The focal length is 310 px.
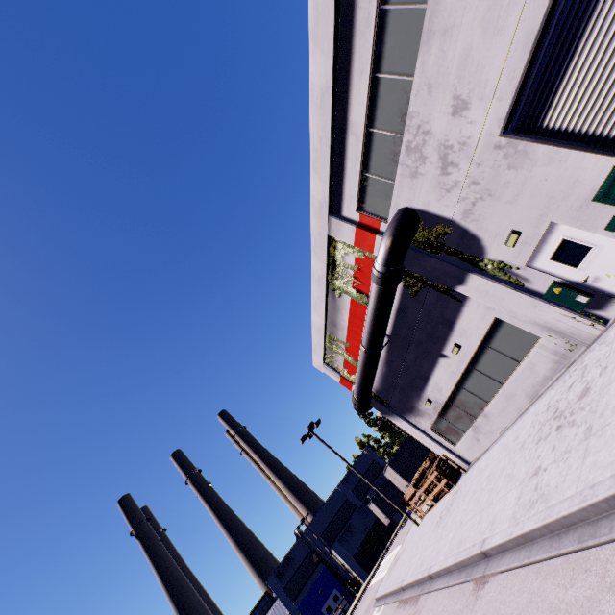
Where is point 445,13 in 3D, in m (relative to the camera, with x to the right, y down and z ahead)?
(3.39, -7.22, 7.57)

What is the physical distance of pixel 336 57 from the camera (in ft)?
32.2

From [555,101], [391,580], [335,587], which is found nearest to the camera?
[555,101]

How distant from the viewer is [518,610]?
5.22 meters

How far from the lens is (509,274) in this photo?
9.83 metres

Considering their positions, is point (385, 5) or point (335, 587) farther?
point (335, 587)

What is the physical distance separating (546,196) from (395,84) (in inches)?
212

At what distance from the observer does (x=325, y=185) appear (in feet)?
41.5

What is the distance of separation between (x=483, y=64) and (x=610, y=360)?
7570 mm

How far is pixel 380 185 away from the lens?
11406 millimetres

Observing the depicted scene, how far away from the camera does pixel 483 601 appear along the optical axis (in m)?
6.58

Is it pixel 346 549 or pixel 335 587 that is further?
pixel 335 587

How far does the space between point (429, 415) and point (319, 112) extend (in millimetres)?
15259

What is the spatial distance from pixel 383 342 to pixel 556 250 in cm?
782

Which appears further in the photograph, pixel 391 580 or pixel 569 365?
pixel 391 580

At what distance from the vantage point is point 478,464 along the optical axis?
13.9 m

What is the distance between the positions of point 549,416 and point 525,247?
4839mm

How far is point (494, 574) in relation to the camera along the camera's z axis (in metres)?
6.79

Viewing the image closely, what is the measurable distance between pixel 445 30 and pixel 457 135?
2.46 m

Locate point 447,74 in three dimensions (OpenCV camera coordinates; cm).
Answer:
(372, -620, 818)

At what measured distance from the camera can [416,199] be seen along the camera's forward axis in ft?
34.8

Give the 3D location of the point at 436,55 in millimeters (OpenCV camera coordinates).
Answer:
(3408, -6652, 8109)

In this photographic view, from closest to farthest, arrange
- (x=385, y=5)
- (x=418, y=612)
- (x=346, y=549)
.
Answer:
1. (x=385, y=5)
2. (x=418, y=612)
3. (x=346, y=549)
